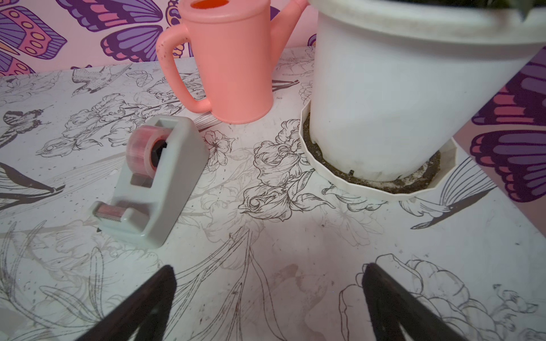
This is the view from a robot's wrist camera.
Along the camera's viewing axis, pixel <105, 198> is 20.4 centimeters out.
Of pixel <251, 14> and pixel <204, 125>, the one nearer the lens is pixel <251, 14>.
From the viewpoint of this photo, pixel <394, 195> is 17.5 centimeters away.
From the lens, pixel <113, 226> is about 14.9 centimeters away.
